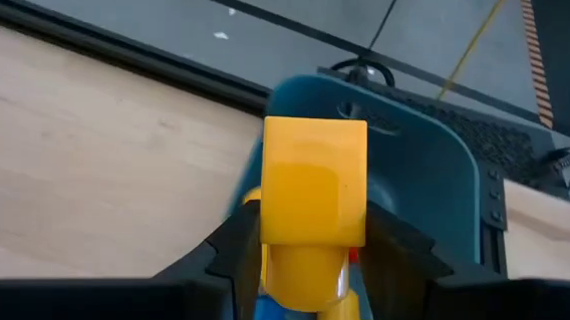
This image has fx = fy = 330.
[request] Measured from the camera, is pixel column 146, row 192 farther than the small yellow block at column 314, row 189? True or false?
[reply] True.
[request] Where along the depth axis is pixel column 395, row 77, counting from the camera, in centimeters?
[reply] 159.2 cm.
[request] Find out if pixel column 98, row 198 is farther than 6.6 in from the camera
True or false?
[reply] True.
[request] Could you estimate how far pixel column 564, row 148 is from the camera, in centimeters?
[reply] 78.4 cm.
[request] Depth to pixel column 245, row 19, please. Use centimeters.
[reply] 142.3 cm.
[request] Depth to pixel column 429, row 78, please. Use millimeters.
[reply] 1648 mm.
